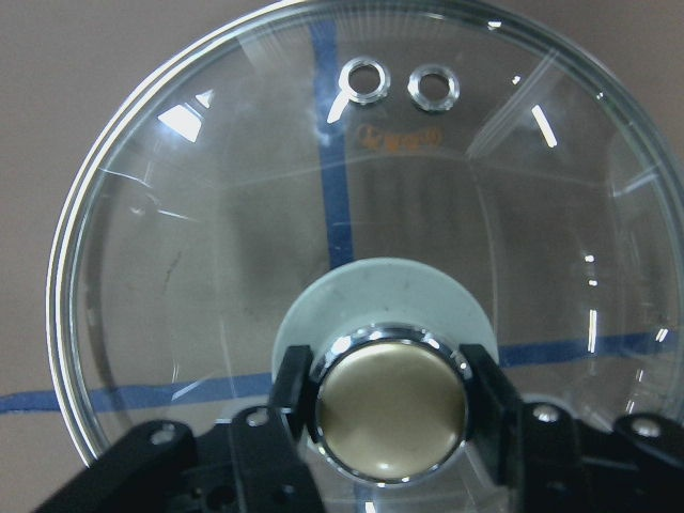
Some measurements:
What distance is the spot at (268, 382) from the camera at (inches)? Use a full sentence.
Answer: The distance from the camera to the spot at (268, 382) is 7.6 inches.
Between the spot at (167, 220) and the spot at (402, 82), how far is it (inches)? Use a full sentence.
Answer: The direct distance between the spot at (402, 82) and the spot at (167, 220) works out to 3.9 inches.
Estimate the real-world distance between the spot at (14, 304) and the spot at (268, 382). Answer in inches. Use a full sentence.
Answer: The spot at (14, 304) and the spot at (268, 382) are 4.1 inches apart.
How much distance separates the camera from the spot at (167, 220) (inches)? Use a full sentence.
Answer: The scene depth at the spot at (167, 220) is 7.2 inches.
How far is the spot at (528, 360) away from the spot at (441, 484) (inches)? Use a full sentence.
Answer: The actual distance between the spot at (528, 360) and the spot at (441, 484) is close to 2.4 inches.
So is the spot at (227, 32) further from the camera than 10 inches, would you say?
Answer: No.
